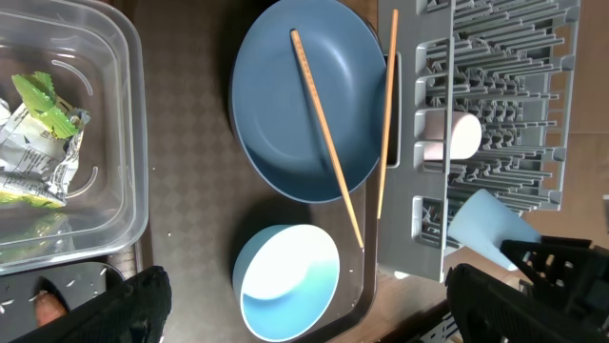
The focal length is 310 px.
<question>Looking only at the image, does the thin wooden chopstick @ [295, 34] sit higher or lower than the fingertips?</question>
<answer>The thin wooden chopstick @ [295, 34] is higher in the image.</answer>
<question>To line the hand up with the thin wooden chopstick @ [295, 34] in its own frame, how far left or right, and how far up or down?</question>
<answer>The gripper should go 0.01 m to the left and 0.06 m up.</answer>
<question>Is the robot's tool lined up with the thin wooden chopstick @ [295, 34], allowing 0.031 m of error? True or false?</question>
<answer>false</answer>
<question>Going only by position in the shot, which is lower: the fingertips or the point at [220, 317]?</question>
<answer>In the shot, the point at [220, 317] appears lower than the fingertips.</answer>
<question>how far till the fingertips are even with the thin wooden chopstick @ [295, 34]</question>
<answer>Looks like 0.28 m.</answer>
